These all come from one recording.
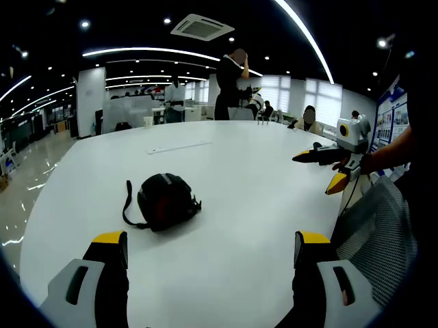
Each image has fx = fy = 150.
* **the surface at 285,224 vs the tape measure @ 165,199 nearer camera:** tape measure @ 165,199
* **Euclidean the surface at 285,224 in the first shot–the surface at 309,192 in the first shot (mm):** 171
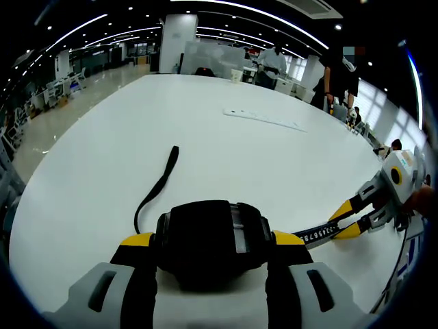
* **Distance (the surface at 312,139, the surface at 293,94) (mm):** 5666
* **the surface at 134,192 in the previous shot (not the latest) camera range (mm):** 303
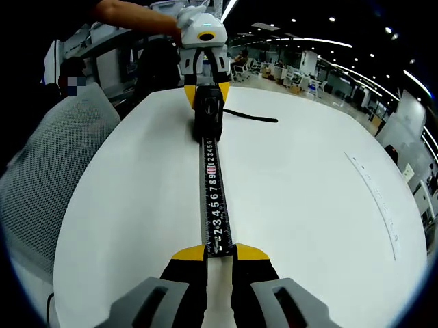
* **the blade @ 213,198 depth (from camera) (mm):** 154
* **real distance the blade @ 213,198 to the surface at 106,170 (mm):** 191
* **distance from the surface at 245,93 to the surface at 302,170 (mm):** 402
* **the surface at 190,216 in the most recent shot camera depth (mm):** 151
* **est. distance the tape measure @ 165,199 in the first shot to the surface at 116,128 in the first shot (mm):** 1096
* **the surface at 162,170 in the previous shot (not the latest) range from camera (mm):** 211
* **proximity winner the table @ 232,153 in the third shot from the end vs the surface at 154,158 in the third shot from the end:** surface at 154,158 in the third shot from the end
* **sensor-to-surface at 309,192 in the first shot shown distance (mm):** 347
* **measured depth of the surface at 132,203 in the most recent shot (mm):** 153
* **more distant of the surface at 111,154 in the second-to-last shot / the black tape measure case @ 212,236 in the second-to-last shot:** surface at 111,154 in the second-to-last shot
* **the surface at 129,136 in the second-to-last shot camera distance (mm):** 260
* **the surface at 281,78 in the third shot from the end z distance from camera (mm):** 4871
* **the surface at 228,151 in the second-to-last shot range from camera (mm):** 269
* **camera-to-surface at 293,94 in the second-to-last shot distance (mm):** 4526
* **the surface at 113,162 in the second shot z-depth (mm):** 204
